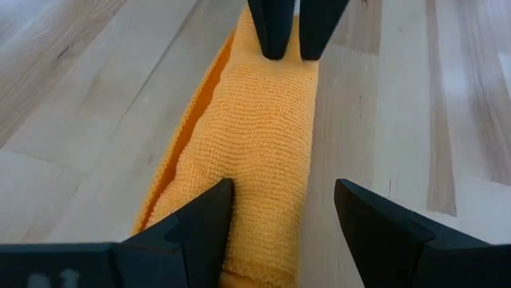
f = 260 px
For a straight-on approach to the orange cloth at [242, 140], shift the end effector 2 cm left and 2 cm up.
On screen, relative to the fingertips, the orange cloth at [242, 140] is higher.
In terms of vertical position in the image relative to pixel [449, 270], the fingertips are further up.
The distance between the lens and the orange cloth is 11 cm.
